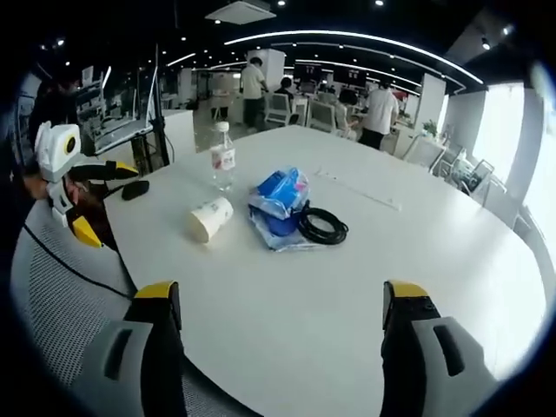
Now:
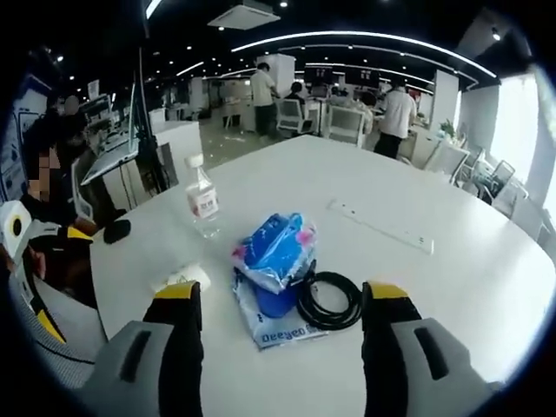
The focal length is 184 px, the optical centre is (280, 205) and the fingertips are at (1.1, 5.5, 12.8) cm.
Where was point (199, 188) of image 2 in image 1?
[224, 147]
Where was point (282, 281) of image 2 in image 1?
[287, 209]
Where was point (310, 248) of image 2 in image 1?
[305, 192]
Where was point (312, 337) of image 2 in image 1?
[311, 246]
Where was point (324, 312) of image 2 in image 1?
[318, 231]
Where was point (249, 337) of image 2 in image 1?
[264, 247]
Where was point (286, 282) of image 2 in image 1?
[289, 211]
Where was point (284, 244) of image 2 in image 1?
[286, 188]
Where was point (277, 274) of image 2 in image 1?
[283, 204]
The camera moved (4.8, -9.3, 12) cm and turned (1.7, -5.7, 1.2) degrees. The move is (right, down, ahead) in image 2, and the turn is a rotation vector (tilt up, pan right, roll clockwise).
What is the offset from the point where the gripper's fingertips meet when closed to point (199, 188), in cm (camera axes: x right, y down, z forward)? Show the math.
In image 1: (224, 147)
Lens distortion: small
Corrected for the turn = (224, 147) rotated by (-1.7, 5.7, -1.2) degrees = (243, 155)
Shift in x = 243 − 199 = 44 px
Pixels from centre = 243 − 280 = -37 px
Depth = (focal length × move right − pixels from centre × move ahead) ÷ shift = (184 × 4.8 − (-37) × 12) ÷ 44 = (883.2 − (-444)) ÷ 44 = 1327.2 ÷ 44 = 30.2 cm
Right of the camera ≈ -14.4 cm
Down from the camera ≈ -3.1 cm
Offset = (right, down, depth) − fingertips = (-14.4, -3.1, 30.2) − (1.1, 5.5, 12.8) = (-15.5, -8.6, 17.4) cm
If I closed now, would that point be between the fingertips? no
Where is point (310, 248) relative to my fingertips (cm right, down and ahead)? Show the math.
In image 1: (305, 192)
Lens distortion: small
Corrected for the turn = (305, 192) rotated by (-1.7, 5.7, -1.2) degrees = (324, 197)
Shift in y = 197 − 248 = -51 px
Pixels from centre = 197 − 205 = -8 px
Depth = (focal length × move down − pixels from centre × move ahead) ÷ shift = (184 × (-9.3) − (-8) × 12) ÷ (-51) = (-1711.2 − (-96)) ÷ (-51) = -1615.2 ÷ (-51) = 31.7 cm
Right of the camera ≈ 5.3 cm
Down from the camera ≈ 7.5 cm
Offset = (right, down, depth) − fingertips = (5.3, 7.5, 31.7) − (1.1, 5.5, 12.8) = (4.2, 2.0, 18.9) cm
If I closed now, would that point be between the fingertips? no
